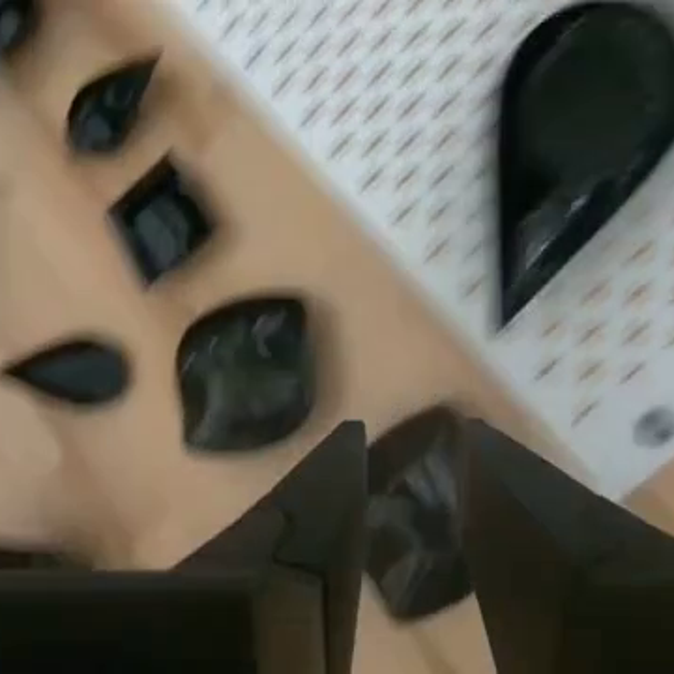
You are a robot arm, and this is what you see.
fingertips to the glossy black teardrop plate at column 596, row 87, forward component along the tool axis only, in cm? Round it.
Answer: 8 cm forward.
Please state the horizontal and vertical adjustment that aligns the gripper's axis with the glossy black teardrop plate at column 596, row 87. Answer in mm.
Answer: The alignment correction needed for the glossy black teardrop plate at column 596, row 87 in the end effector's frame is 53 mm to the right and 63 mm up.
